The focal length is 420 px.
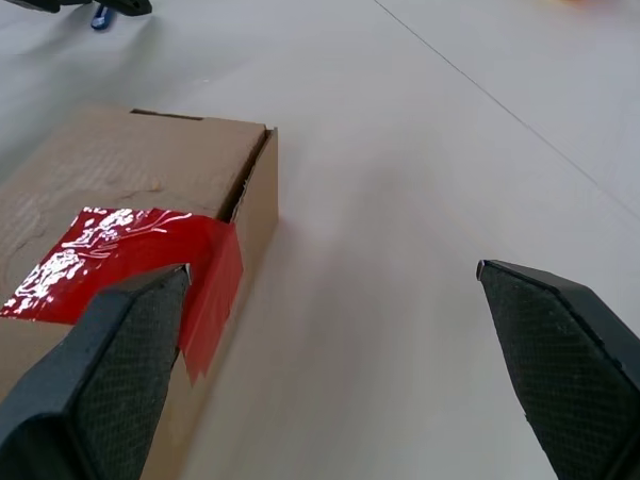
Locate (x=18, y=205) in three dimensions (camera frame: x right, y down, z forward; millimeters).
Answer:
(-110, -12, 151)

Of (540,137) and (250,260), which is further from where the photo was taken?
(540,137)

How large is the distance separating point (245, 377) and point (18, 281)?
0.283 ft

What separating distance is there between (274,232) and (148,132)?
76 mm

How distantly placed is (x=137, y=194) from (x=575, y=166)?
237 millimetres

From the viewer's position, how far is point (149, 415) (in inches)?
2.98

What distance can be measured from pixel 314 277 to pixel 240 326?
0.041m

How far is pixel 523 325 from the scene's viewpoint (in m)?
0.082

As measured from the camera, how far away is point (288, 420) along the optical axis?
0.156 metres

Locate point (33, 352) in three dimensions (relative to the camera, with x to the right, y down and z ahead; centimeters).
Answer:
(-7.9, 3.1, 11.5)

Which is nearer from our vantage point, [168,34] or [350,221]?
[350,221]

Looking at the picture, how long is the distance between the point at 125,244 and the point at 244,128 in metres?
0.072

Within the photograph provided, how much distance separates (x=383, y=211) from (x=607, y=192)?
12.6 centimetres

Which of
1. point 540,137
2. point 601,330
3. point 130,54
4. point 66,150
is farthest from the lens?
point 130,54

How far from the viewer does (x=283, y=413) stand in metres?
0.158

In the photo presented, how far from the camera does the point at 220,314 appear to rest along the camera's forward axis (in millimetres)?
147

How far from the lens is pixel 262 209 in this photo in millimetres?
188

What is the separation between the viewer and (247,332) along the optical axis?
183mm

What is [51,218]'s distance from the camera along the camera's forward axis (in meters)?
0.148

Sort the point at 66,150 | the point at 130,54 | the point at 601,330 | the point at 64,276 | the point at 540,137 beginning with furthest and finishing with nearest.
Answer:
the point at 130,54 > the point at 540,137 > the point at 66,150 > the point at 64,276 > the point at 601,330

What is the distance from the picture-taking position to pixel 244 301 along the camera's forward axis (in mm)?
192

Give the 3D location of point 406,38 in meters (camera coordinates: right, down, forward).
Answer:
(0.072, -0.169, 0.353)

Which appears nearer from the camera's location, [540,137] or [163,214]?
[163,214]
